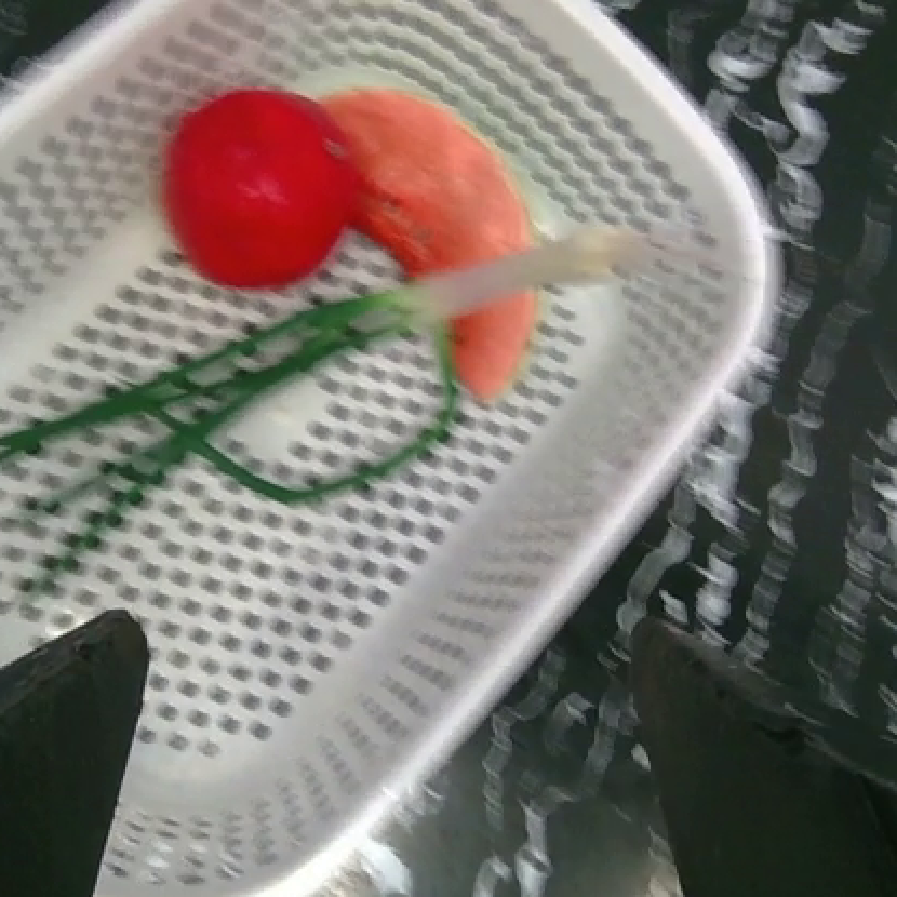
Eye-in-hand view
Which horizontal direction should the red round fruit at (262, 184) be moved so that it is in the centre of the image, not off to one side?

right

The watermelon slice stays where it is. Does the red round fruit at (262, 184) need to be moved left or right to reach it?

right

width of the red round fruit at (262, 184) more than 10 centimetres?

nope

